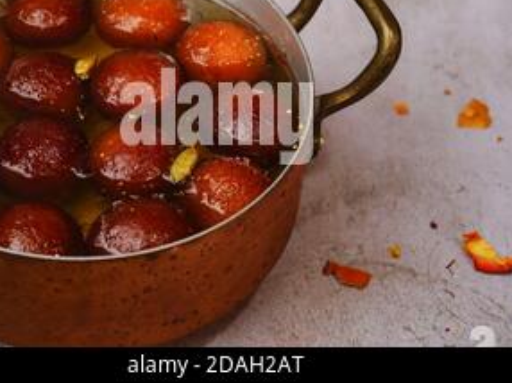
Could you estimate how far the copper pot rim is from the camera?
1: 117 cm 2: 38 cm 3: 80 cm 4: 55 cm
4
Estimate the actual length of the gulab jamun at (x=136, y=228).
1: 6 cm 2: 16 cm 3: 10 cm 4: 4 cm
4
